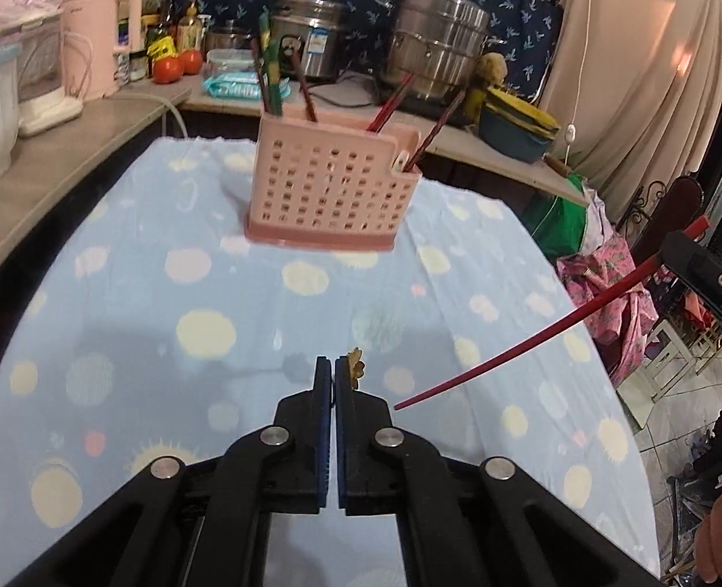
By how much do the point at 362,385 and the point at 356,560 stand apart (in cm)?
14.9

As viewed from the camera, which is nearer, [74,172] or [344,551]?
[344,551]

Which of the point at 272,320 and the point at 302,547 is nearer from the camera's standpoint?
the point at 302,547

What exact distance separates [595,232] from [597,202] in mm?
230

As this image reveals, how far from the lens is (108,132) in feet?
1.351

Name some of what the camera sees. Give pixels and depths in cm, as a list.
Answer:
- blue spotted tablecloth [160,303]: 29.0 cm
- pink perforated utensil holder [333,187]: 36.1 cm
- pink kettle [102,43]: 42.8 cm
- wooden counter [44,176]: 30.1 cm

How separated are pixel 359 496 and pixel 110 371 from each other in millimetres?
260

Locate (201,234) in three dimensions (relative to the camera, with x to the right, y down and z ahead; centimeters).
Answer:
(-17.7, -6.5, 36.5)

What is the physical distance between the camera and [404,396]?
0.988ft

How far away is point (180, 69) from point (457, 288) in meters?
0.853

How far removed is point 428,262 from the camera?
17.71 inches

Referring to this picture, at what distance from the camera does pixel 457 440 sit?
0.932 ft

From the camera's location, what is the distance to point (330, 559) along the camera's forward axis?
0.192 metres

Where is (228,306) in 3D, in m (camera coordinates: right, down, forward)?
(-0.122, 0.013, 0.313)

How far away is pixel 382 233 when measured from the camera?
16.89 inches

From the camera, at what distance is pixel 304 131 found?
0.309m

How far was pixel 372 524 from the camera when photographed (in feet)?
0.713

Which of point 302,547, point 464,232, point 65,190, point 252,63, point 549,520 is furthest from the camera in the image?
point 252,63
